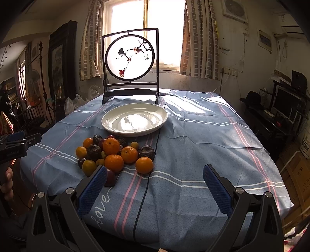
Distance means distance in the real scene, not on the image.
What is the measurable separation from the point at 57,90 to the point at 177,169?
2069 mm

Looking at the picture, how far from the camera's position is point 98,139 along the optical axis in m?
0.32

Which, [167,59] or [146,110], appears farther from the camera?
[167,59]

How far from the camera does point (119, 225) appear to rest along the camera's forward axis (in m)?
0.15

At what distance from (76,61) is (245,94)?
2.39 m

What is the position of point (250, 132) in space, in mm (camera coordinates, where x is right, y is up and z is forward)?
(393, -1, 382)

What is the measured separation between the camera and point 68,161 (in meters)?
0.27

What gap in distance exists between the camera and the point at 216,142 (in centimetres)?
35.0

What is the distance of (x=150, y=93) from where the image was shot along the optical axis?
701 millimetres

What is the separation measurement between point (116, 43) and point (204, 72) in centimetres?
88.1

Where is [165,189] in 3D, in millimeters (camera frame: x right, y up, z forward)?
(18, -109, 208)

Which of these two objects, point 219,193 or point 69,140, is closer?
point 219,193

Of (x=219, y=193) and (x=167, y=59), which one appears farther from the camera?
(x=167, y=59)

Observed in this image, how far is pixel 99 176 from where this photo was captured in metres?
0.09

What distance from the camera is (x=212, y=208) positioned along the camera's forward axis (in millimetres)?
166

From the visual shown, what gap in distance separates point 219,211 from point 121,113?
0.50 meters

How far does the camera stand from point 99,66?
3.901 ft

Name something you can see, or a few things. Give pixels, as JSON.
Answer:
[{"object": "white plate", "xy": [163, 116]}]
